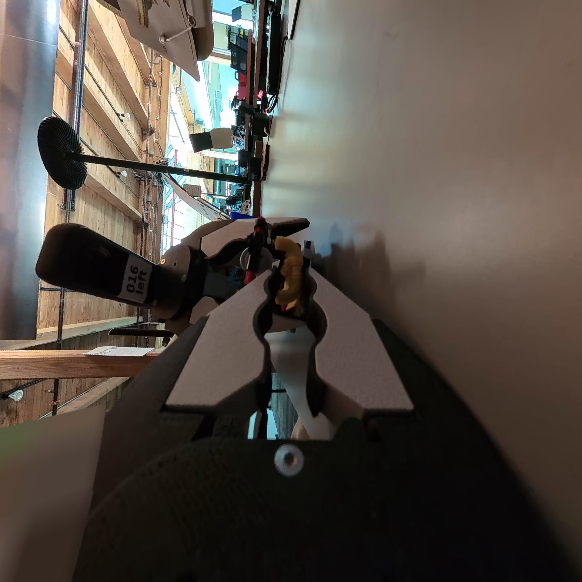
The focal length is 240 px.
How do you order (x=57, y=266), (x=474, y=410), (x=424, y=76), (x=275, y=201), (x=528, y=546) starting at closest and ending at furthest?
(x=528, y=546) → (x=474, y=410) → (x=424, y=76) → (x=57, y=266) → (x=275, y=201)

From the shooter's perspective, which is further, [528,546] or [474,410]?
[474,410]

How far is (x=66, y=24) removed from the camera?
3446 millimetres

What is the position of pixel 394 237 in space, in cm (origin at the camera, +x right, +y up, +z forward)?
(4.3, 2.2, 10.1)

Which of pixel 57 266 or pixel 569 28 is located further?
pixel 57 266

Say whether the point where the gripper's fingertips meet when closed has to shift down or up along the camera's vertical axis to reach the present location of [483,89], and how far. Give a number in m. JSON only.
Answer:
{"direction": "up", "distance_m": 0.040}

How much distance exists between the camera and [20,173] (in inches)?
78.88

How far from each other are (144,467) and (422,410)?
0.066 m

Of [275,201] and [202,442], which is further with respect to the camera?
[275,201]

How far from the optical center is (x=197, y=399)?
2.56 inches

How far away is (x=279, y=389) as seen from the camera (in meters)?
3.107

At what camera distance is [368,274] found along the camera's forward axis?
0.397 ft

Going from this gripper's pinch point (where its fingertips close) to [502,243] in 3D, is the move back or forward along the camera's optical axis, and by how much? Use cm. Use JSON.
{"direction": "back", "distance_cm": 9.4}

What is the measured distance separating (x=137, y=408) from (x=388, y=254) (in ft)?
0.335

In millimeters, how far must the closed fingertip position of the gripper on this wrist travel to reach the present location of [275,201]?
391

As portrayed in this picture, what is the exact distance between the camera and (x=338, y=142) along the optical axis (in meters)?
0.168

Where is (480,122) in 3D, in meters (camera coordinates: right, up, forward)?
(0.051, 0.045, 0.066)

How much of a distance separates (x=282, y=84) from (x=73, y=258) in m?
0.511

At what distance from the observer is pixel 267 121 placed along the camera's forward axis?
2.315ft

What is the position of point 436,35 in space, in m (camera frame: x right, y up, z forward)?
(0.049, 0.087, 0.083)

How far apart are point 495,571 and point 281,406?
4017 millimetres

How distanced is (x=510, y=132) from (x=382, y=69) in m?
0.090

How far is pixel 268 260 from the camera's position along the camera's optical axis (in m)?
0.149

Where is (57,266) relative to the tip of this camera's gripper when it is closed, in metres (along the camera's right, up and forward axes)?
(-0.156, 0.002, 0.011)

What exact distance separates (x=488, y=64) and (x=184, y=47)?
1.629ft

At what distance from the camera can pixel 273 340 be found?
0.428 meters

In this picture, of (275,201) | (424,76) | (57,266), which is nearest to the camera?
(424,76)
